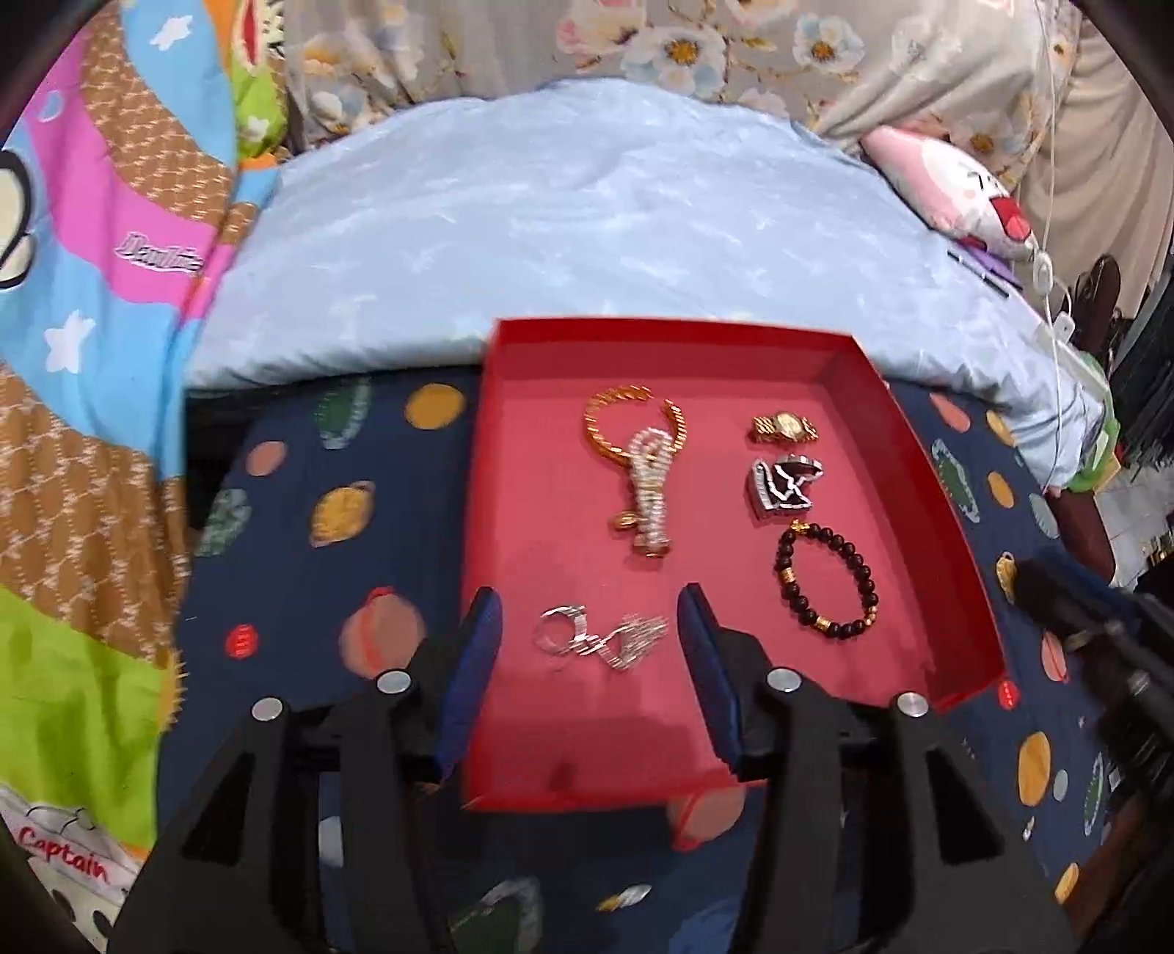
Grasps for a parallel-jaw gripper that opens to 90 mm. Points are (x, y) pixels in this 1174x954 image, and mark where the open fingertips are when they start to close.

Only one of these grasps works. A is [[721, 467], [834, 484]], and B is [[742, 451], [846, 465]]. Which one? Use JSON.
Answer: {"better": "A", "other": "slips"}

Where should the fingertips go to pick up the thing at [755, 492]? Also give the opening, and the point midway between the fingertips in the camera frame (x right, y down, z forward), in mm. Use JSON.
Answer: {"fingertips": [[710, 465], [846, 505]], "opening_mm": 87, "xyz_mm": [111, 5, 241]}

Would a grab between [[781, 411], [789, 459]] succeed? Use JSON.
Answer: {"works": true}

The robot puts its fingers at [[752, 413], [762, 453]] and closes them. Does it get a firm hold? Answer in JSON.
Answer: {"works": true}

